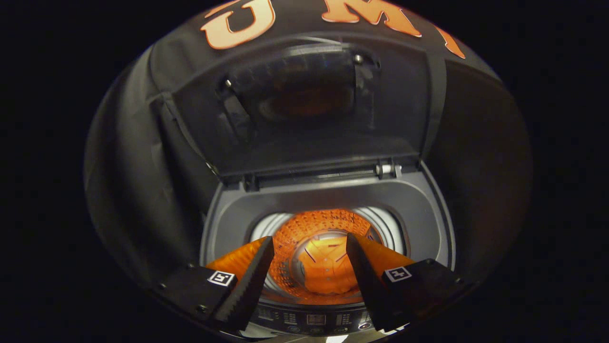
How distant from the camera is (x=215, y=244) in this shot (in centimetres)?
18.7

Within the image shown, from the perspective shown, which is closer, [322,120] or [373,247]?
[373,247]

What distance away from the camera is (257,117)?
195mm

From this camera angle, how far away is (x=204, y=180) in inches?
30.11

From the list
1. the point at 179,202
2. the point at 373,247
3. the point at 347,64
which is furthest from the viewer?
the point at 179,202

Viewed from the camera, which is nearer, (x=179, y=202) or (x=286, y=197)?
(x=286, y=197)

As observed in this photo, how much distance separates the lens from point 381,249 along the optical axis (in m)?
0.100

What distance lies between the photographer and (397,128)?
19.2cm

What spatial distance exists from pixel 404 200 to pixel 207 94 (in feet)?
1.153

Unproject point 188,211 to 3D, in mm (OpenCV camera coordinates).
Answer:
(-676, 215, 663)

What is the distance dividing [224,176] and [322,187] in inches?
6.78

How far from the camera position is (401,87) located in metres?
0.145

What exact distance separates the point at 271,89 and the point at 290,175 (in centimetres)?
15.1

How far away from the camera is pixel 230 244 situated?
217 millimetres

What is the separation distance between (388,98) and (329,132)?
10.3 centimetres

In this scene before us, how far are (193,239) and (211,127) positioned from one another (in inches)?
31.47

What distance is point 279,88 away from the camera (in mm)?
162

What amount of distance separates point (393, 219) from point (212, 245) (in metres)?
0.301

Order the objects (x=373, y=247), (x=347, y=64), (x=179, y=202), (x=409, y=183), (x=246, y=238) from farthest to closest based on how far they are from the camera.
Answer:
(x=179, y=202) > (x=246, y=238) > (x=409, y=183) > (x=347, y=64) > (x=373, y=247)

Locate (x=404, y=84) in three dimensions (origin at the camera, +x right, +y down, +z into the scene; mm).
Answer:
(127, -142, 141)

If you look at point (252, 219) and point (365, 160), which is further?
point (252, 219)

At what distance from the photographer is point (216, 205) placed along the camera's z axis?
227 millimetres

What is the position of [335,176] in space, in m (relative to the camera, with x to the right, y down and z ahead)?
(0.040, -0.002, 0.235)
